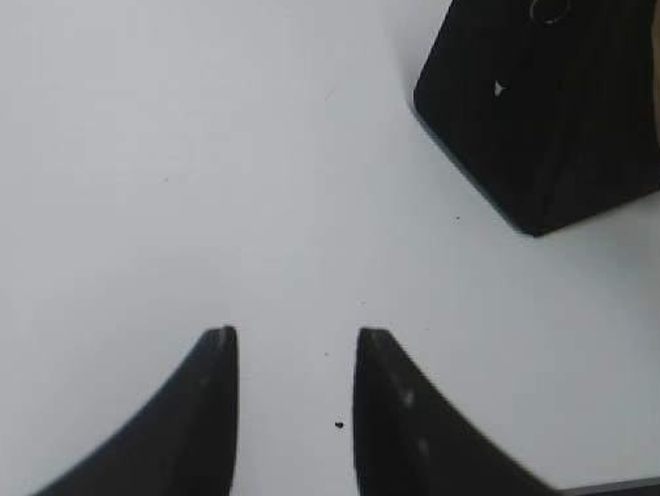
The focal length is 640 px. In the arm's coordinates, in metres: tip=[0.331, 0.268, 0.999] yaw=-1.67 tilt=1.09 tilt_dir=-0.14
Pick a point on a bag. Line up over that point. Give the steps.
Bag: pixel (570, 82)
Where the gripper would land: below the picture
Gap right in the picture ≈ 0.158 m
Gap up in the picture ≈ 0.230 m
Picture right, in the arm's axes = (cos(yaw), sin(yaw)) = (cos(-1.67), sin(-1.67)) = (-0.099, -0.995)
Picture up, in the arm's axes = (-sin(yaw), cos(yaw)) = (0.995, -0.099)
Move = gap right * picture right + gap up * picture up = 0.158 * (-0.099, -0.995) + 0.230 * (0.995, -0.099) = (0.213, -0.180) m
Goal = tip + move = (0.331, 0.268) + (0.213, -0.180) = (0.544, 0.088) m
Distance to move = sqrt(0.213^2 + (-0.180)^2) = 0.279 m
Lined up before moving (within 0.02 m)? 0.279 >= 0.02, so no
